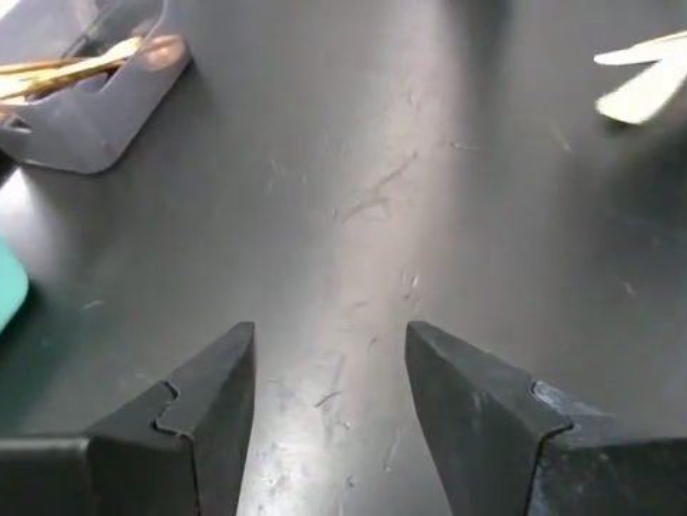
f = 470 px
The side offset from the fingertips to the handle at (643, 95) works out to 246 millimetres to the right.
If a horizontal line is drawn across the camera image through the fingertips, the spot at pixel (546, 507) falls below it.
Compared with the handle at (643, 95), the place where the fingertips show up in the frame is lower.
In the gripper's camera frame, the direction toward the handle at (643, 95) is up.
